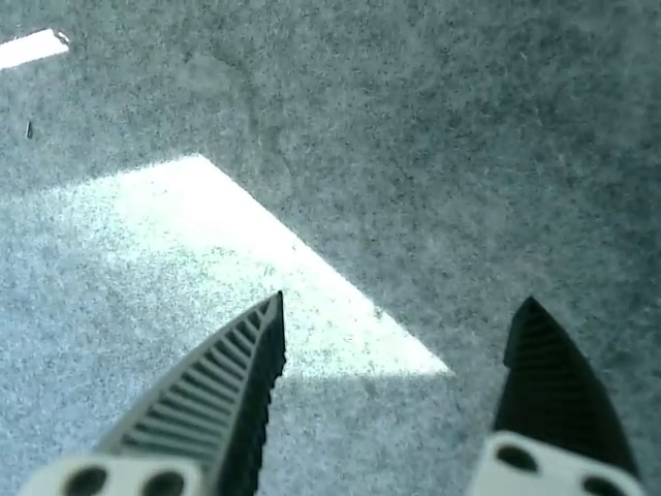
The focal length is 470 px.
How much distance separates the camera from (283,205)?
22.9cm

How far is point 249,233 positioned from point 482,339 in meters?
0.12

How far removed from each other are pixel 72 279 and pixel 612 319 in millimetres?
273

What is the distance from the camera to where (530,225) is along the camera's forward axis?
207mm

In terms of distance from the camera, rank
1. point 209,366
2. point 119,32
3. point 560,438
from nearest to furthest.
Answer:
1. point 560,438
2. point 209,366
3. point 119,32

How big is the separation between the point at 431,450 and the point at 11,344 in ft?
0.80

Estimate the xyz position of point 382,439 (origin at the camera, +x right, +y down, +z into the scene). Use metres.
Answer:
(0.026, 0.092, 0.229)

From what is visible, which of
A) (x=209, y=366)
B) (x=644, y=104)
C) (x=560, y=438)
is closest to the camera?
(x=560, y=438)

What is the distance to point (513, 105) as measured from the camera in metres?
0.20

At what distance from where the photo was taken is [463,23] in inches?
8.09

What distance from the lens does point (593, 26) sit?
19.6cm

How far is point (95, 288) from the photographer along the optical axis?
0.847ft

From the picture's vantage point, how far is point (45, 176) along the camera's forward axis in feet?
0.85

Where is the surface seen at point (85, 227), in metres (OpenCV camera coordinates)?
(-0.134, -0.013, 0.256)

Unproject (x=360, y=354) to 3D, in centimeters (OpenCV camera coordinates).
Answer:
(1.5, 5.1, 22.7)

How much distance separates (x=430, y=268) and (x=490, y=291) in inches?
1.13

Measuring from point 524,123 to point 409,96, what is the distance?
0.05 m

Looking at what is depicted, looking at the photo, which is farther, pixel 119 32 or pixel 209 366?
pixel 119 32

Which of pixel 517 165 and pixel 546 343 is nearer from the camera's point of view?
pixel 546 343

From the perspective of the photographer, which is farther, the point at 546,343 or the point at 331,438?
the point at 331,438

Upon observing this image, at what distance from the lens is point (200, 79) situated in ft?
0.76

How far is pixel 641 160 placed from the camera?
19.7 centimetres

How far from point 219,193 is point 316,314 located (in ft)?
0.26
